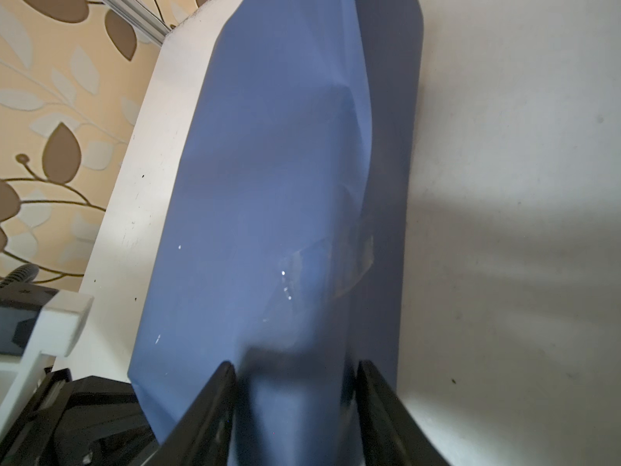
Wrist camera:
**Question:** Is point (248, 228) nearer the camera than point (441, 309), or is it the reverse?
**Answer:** point (248, 228)

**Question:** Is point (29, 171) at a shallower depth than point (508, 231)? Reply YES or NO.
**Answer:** NO

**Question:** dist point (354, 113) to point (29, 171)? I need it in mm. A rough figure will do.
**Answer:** around 663 millimetres

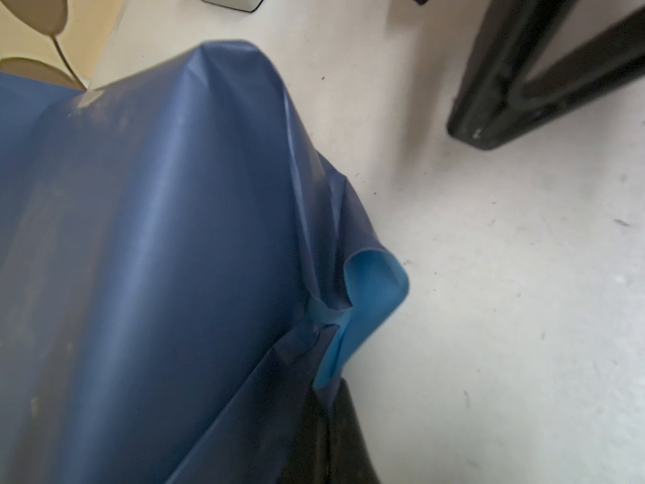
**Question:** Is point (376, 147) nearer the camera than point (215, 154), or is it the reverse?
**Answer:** point (215, 154)

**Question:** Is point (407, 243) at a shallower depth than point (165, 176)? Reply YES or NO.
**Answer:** NO

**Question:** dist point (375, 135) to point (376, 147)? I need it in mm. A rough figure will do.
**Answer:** around 6 millimetres

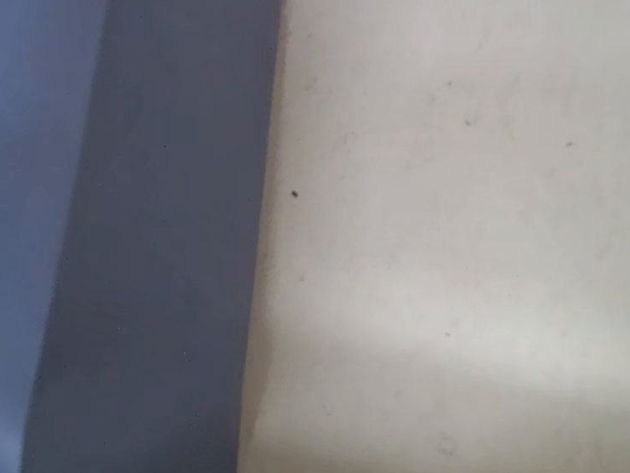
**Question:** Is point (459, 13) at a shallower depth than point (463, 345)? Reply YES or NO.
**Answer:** NO

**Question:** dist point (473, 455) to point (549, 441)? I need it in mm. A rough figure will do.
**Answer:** around 13 millimetres

